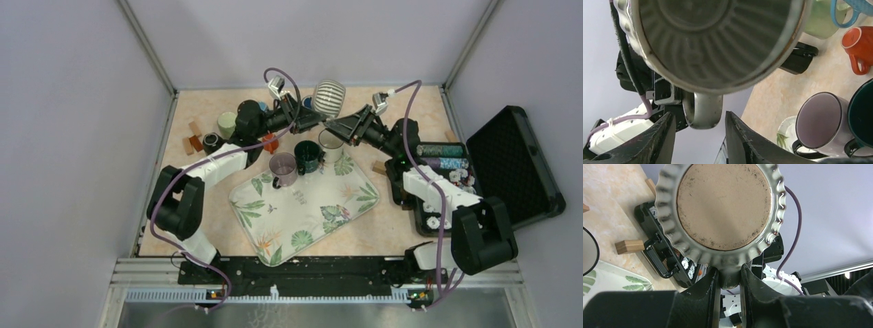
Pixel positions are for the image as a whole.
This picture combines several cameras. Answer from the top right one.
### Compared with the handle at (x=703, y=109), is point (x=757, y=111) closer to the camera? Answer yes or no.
no

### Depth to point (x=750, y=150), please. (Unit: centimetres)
8.1

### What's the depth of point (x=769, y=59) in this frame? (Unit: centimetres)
11.5

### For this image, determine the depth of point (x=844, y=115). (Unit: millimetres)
288

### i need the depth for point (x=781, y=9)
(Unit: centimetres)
11.0

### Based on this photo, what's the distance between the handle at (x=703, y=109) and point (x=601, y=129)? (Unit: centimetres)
37.9

